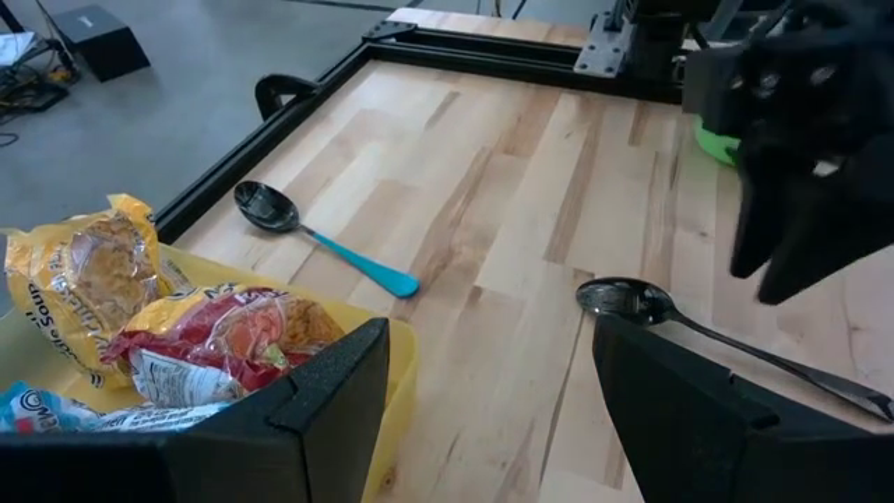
[request] Move the jaws to point at the yellow bin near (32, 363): how far each way, in cm?
[reply] Left 28.4 cm and down 11.1 cm.
[request] sideways offset the spoon near (268, 208) vs gripper
Give it in cm.
[reply] Left 17.5 cm.
